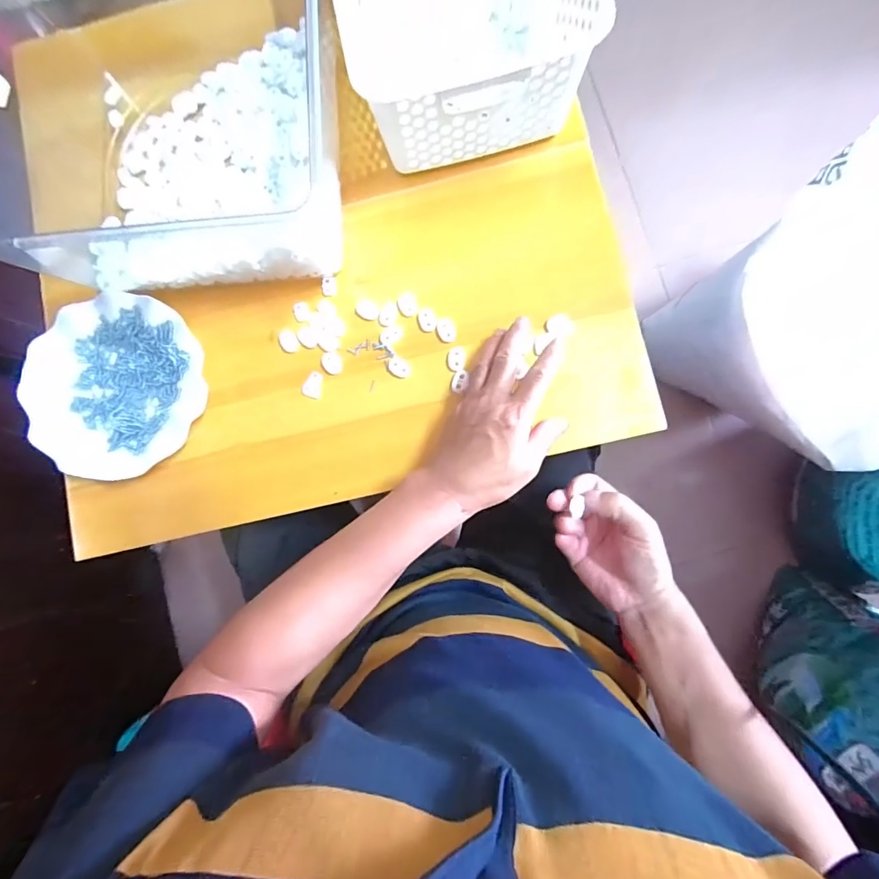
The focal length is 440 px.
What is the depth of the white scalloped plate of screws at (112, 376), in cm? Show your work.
Edge pixels: (16, 390), (208, 389)
True span ≈ 19.4 cm
Span in pixels = √((208 - 16)² + (390 - 389)²) = 192 px
Distance from the camera = focal length × true span / span in pixels = 440 × 19.4 / 192 = 44.5 cm
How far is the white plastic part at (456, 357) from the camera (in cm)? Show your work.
Edge pixels: (456, 346), (456, 372)
True span ≈ 2.5 cm
Span in pixels = 372 - 346 = 26 px
Distance from the camera = focal length × true span / span in pixels = 440 × 2.5 / 26 = 42.3 cm
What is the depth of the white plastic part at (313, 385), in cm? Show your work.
Edge pixels: (314, 371), (314, 399)
True span ≈ 2.9 cm
Span in pixels = 399 - 371 = 28 px
Distance from the camera = focal length × true span / span in pixels = 440 × 2.9 / 28 = 45.6 cm
